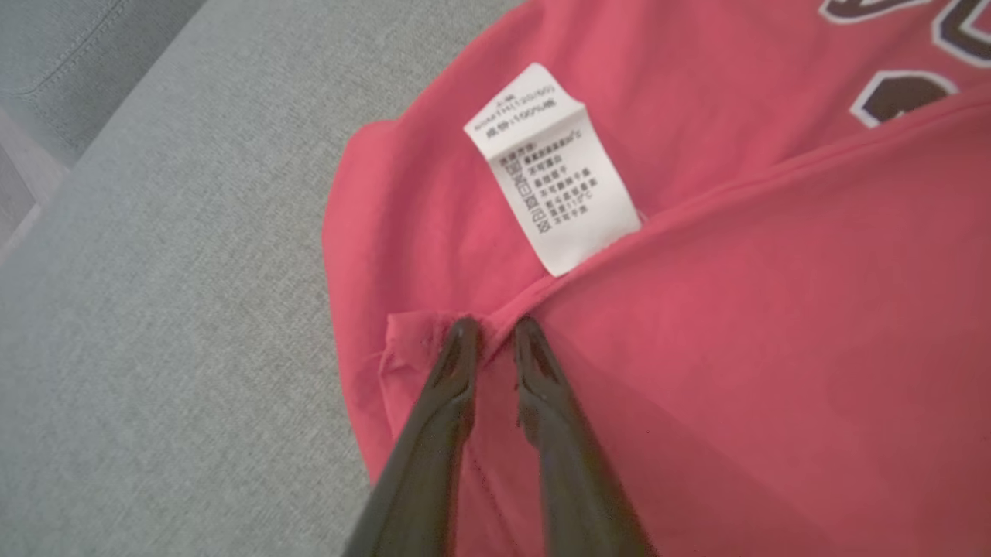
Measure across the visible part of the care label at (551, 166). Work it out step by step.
Physical size ≈ 2.7 cm
Endpoints: (503, 194), (599, 140)
Size in pixels = √((599 - 503)² + (194 - 140)²) = 110 px
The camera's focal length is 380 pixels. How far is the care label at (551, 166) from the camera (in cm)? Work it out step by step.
Depth = focal length · physical size / size in pixels = 380 · 2.7 / 110 = 9.3 cm
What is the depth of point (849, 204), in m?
0.10
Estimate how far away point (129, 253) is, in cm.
14.9
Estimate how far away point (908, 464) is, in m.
0.08
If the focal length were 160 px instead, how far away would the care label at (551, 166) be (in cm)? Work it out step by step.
Depth = focal length · physical size / size in pixels = 160 · 2.7 / 110 = 3.9 cm
